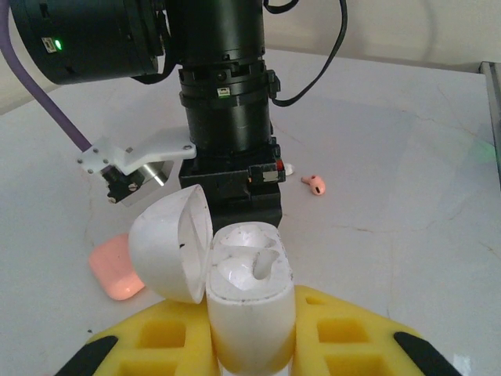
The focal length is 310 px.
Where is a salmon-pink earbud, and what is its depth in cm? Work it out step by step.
Location: (317, 184)
Edges: (309, 177), (324, 193)
Size in pixels = sqrt((324 - 309)**2 + (193 - 177)**2) = 22 px
Actual size ~ 2.3 cm
Distance from the camera = focal length * actual size / size in pixels = 310 * 2.3 / 22 = 32.4 cm
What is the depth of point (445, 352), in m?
0.21
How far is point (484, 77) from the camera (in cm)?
51.6
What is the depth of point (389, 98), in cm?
48.1
